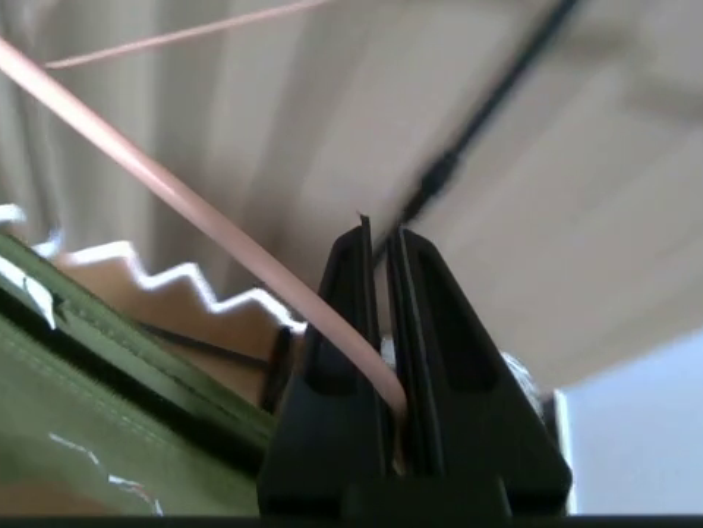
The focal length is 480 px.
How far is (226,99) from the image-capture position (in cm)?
78.9

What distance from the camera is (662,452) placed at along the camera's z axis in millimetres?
962

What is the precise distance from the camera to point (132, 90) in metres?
0.791

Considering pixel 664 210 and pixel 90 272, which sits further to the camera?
pixel 90 272

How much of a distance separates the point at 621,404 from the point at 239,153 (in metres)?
0.994

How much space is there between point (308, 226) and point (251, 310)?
0.300m

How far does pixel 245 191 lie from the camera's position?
39.41 inches

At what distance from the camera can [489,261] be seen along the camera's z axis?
88.9cm

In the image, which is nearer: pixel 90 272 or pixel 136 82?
pixel 136 82

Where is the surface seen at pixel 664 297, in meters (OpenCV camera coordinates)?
(0.558, 0.059, 0.844)

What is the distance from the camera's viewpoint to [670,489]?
0.938m

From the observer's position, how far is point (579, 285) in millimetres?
878

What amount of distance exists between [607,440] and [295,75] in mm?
1039

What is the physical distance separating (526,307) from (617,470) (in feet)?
1.457

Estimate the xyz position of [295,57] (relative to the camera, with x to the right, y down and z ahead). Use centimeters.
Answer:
(-8.5, -31.0, 71.1)

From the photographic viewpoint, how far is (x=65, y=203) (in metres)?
1.052

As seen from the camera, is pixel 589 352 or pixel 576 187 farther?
pixel 589 352

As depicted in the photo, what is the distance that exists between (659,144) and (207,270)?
38.44 inches

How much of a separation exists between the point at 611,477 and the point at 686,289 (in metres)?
0.503

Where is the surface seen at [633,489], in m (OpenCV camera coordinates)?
(0.603, 0.481, 1.008)

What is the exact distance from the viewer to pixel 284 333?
122.6 cm
